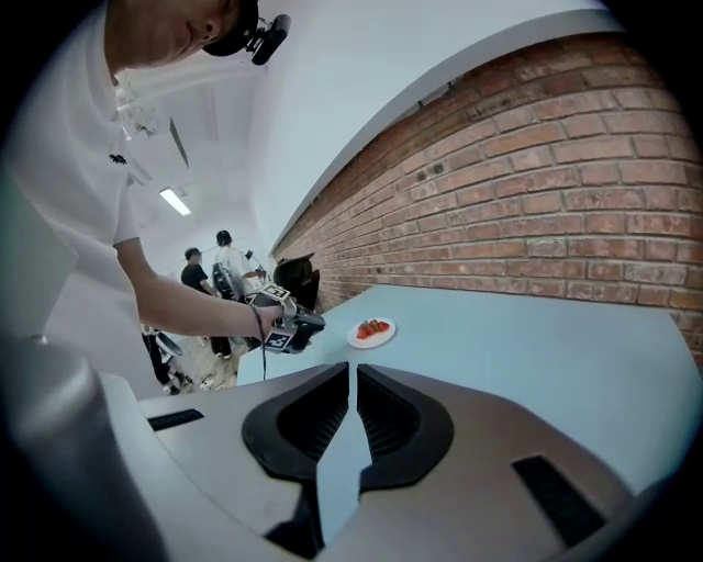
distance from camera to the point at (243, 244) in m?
Approximately 3.600 m.
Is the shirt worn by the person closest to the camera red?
White
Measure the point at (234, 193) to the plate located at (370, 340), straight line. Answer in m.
My estimate is 4.379 m.
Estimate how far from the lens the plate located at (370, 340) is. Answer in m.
Maybe 0.459 m.
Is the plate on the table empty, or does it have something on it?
It has something on it
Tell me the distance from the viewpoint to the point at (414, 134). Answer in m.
It's roughly 0.449 m from the lens.
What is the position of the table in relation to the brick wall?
The table is next to the brick wall.
